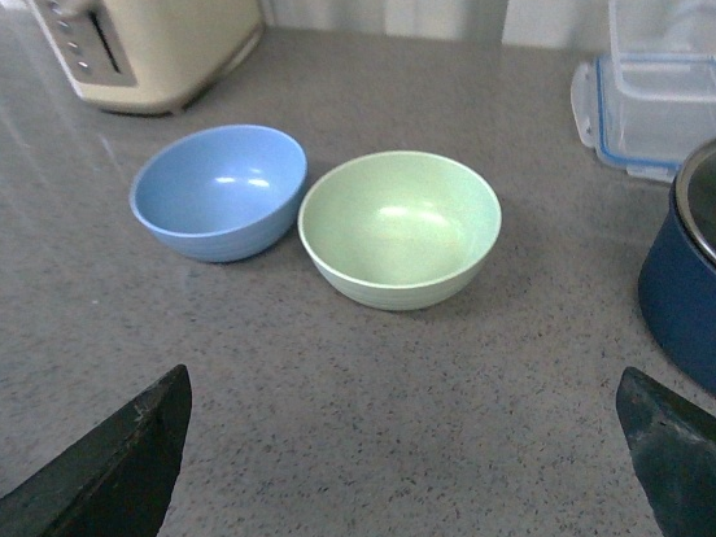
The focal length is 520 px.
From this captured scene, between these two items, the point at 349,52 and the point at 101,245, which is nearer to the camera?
the point at 101,245

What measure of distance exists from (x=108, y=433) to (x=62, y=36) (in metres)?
0.549

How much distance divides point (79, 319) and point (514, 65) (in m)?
0.502

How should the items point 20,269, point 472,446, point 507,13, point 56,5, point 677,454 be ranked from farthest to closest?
point 507,13, point 56,5, point 20,269, point 472,446, point 677,454

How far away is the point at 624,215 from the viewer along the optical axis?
1.301ft

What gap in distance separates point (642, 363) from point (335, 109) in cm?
38.0

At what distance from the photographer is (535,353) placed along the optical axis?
1.057 feet

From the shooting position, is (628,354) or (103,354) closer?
(628,354)

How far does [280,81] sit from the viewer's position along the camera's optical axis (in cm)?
60.1

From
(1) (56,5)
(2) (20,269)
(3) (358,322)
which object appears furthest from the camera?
(1) (56,5)

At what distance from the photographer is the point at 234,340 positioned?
0.351 m

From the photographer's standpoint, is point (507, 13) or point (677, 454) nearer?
point (677, 454)

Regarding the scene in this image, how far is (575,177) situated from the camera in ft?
1.423

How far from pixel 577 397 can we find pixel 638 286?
9.6 centimetres

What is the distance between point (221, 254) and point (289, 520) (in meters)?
0.180

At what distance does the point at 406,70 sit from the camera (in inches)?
23.17

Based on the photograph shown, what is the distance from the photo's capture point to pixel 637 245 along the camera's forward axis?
0.374m

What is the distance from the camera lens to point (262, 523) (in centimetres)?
26.8

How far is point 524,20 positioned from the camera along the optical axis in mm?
588

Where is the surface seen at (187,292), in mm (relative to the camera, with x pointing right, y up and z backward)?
(-128, -18, -385)

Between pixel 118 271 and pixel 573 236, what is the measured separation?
0.353 meters

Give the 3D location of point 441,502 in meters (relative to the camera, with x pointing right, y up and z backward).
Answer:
(0.043, -0.121, -0.267)

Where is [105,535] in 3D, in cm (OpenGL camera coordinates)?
(-3.5, -3.7, -7.1)
